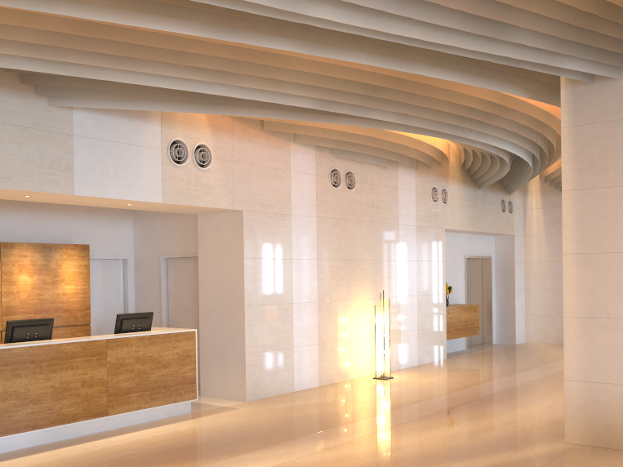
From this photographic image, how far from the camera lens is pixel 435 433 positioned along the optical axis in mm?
7573

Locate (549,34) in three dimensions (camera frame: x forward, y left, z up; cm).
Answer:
(623, -203, 168)

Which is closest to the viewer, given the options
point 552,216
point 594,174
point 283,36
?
point 283,36

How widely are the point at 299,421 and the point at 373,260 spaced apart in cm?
452

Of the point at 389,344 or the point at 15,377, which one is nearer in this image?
the point at 15,377

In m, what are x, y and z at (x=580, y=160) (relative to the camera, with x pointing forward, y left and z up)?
(7.06, -2.62, 0.71)

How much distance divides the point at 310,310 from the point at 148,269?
266cm

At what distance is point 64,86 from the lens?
7639 millimetres

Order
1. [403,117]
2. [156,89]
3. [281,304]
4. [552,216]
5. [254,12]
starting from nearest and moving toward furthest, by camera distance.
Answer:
[254,12] → [156,89] → [403,117] → [281,304] → [552,216]

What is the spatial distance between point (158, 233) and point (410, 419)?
506cm

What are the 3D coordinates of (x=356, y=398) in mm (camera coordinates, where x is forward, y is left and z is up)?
(9808, -616, -2270)

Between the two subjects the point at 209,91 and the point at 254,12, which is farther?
the point at 209,91

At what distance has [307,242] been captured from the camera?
1094 cm

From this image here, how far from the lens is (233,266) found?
9.96 metres

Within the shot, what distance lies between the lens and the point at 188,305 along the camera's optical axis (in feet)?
35.9

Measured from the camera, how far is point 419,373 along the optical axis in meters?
12.2

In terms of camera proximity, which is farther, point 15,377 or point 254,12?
point 15,377

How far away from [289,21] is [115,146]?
3.29 m

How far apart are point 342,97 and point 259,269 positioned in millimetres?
3056

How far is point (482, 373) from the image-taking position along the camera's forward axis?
12079 mm

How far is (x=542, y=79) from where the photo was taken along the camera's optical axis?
7508 mm

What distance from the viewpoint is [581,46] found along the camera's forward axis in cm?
645

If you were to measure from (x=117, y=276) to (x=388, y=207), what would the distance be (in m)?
4.74
